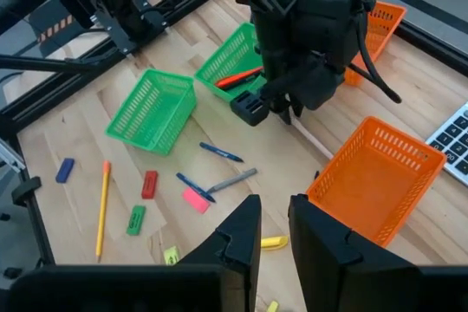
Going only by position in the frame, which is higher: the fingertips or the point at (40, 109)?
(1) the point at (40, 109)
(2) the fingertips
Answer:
1
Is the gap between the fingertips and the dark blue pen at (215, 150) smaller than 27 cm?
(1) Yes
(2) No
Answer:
2
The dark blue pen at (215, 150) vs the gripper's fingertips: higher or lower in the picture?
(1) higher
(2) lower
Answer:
1
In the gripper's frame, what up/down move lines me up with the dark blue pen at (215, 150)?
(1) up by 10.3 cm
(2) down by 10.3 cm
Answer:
2
